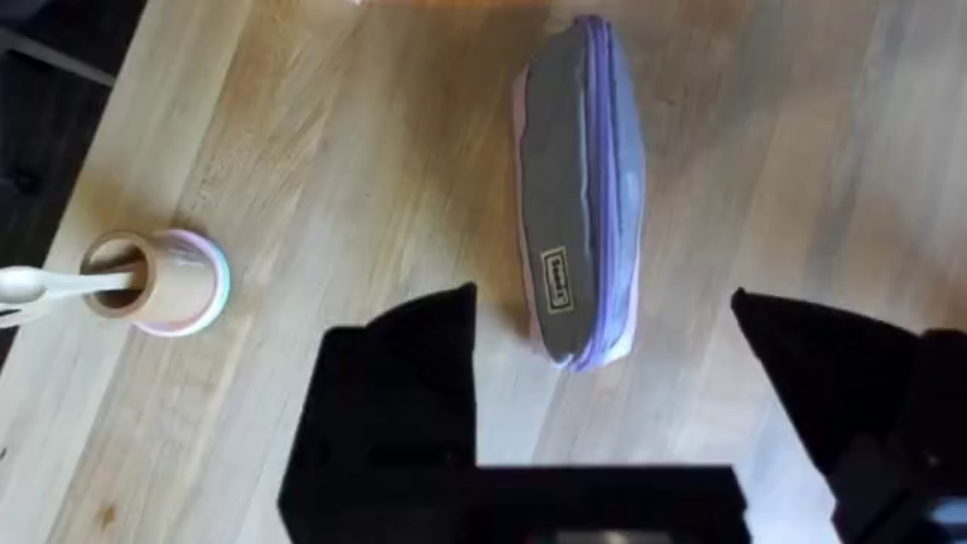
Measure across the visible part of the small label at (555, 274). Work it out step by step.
Real size ≈ 3.8 cm
Opposite edges: (552, 249), (561, 312)
Apparent size = sqrt((561 - 552)^2 + (312 - 249)^2) = 64 px
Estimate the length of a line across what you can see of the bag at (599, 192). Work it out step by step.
Real size ≈ 8.0 cm
Opposite edges: (519, 196), (644, 191)
Apparent size = sqrt((644 - 519)^2 + (196 - 191)^2) = 125 px
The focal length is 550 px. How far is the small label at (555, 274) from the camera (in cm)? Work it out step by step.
Depth = focal length * real size / apparent size = 550 * 3.8 / 64 = 32.7 cm
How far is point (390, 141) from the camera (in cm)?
42.0
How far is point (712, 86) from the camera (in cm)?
40.4
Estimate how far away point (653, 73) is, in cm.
40.9
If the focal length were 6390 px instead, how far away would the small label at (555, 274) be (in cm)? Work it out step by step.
Depth = focal length * real size / apparent size = 6390 * 3.8 / 64 = 379.4 cm
